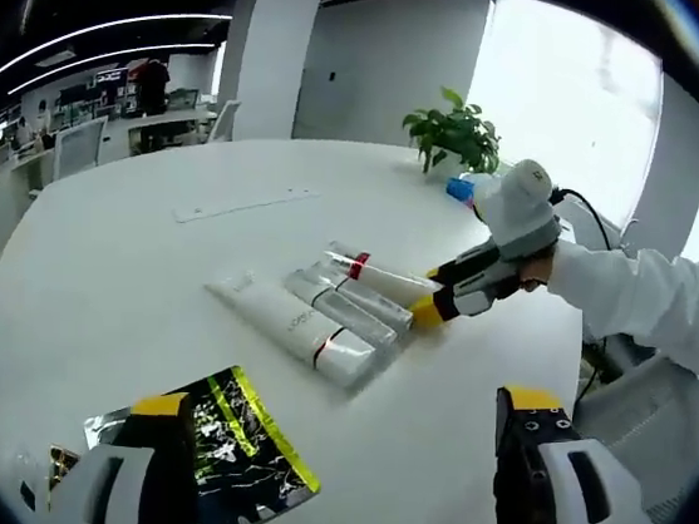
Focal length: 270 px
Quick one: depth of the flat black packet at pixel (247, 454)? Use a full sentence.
The flat black packet at pixel (247, 454) has a depth from the camera of 13.8 cm.

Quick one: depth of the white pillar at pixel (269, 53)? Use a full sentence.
The white pillar at pixel (269, 53) has a depth from the camera of 206.7 cm.

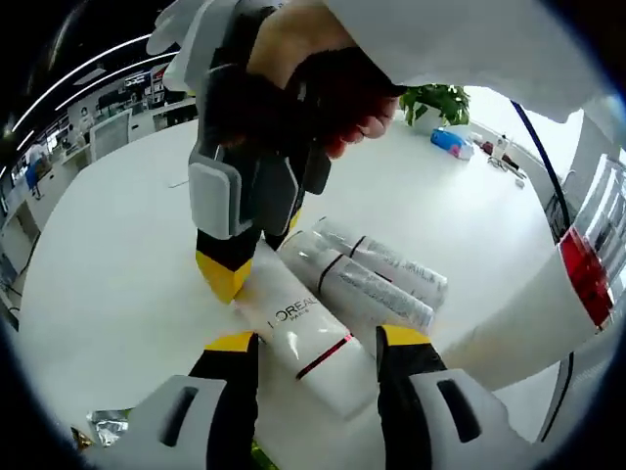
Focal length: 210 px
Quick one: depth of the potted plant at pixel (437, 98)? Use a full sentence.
The potted plant at pixel (437, 98) has a depth from the camera of 55.5 cm.

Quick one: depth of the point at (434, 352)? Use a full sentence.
The point at (434, 352) has a depth from the camera of 7.0 cm.

